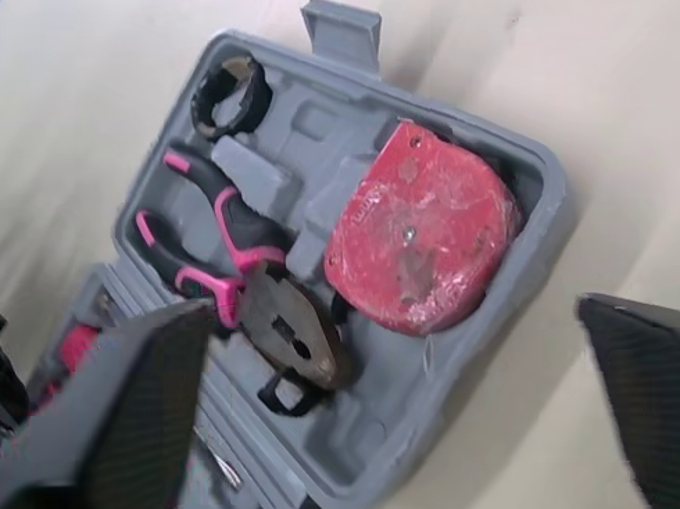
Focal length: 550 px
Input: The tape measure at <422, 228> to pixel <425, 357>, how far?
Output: Around 0.037 meters
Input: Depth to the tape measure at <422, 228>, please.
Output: Around 0.158 meters
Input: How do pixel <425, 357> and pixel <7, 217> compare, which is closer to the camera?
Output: Pixel <425, 357>
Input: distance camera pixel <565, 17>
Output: Around 0.174 meters
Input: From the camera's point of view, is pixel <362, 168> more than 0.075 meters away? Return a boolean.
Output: True
